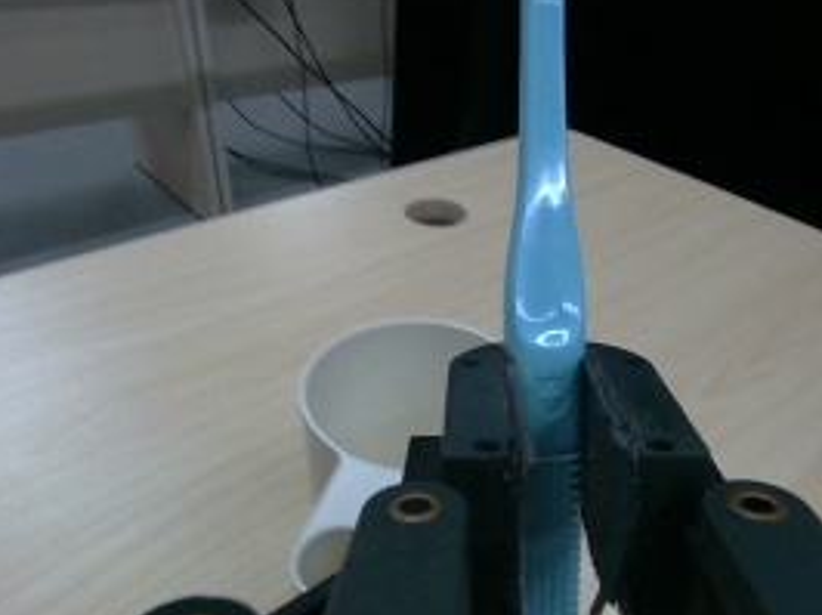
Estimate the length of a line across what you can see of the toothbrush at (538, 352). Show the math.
Physical span ≈ 1.0 cm
Endpoints: (511, 352), (582, 352)
Span in pixels = 582 − 511 = 71 px
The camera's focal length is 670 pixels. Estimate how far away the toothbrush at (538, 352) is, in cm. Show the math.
Distance from the camera = focal length × physical span / span in pixels = 670 × 1.0 / 71 = 9.4 cm
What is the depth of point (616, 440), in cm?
8.2
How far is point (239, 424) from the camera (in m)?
0.325
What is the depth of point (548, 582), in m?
0.098
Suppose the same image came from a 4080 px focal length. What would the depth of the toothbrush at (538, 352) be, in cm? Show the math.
Distance from the camera = focal length × physical span / span in pixels = 4080 × 1.0 / 71 = 57.5 cm
